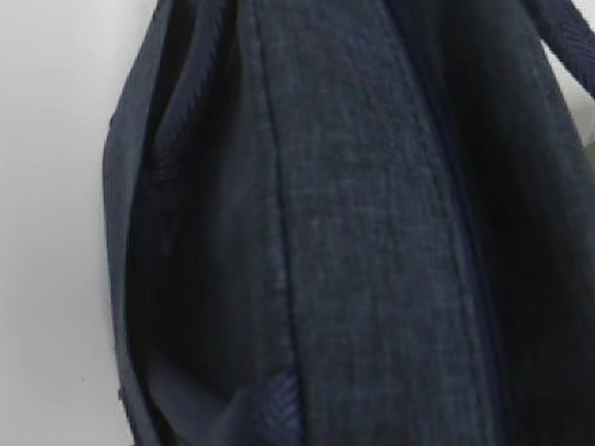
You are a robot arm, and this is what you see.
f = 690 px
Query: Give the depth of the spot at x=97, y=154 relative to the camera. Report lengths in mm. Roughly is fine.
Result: 350
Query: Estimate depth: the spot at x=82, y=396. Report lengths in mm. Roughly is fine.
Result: 317
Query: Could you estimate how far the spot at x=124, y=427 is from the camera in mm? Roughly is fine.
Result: 315
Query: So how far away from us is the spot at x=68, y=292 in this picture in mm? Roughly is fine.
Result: 330
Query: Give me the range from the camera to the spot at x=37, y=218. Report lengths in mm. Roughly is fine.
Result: 339
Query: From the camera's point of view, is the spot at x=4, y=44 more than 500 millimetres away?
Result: nope
